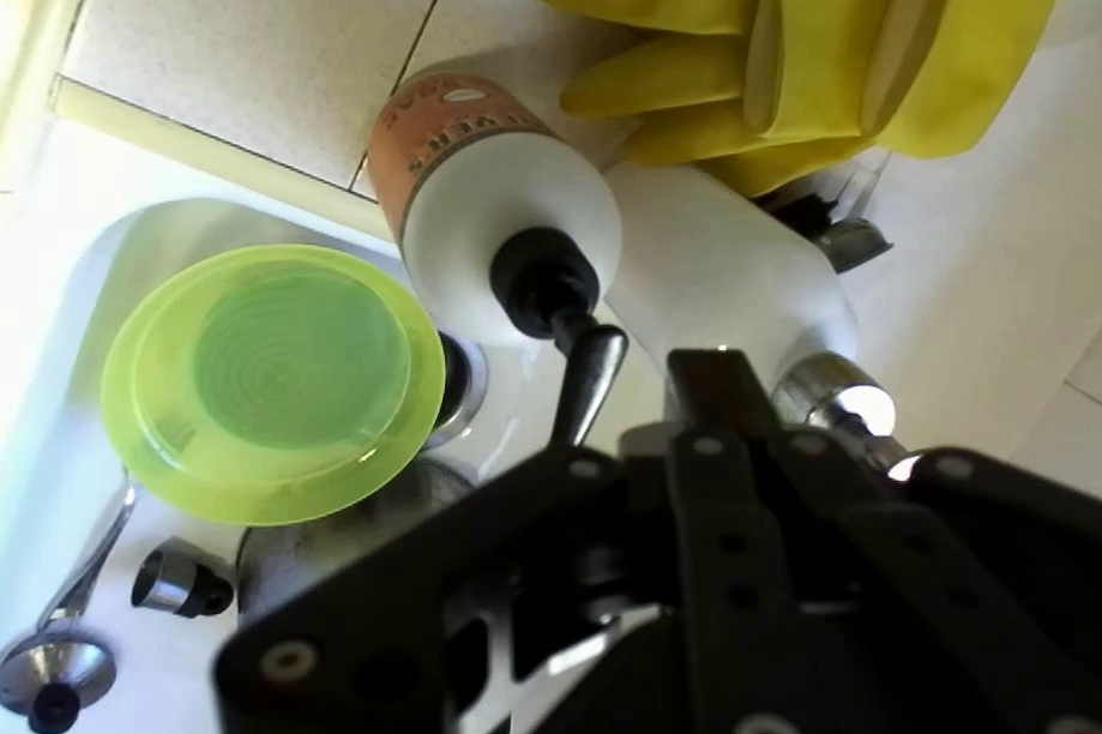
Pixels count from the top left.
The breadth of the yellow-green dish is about 186 mm.
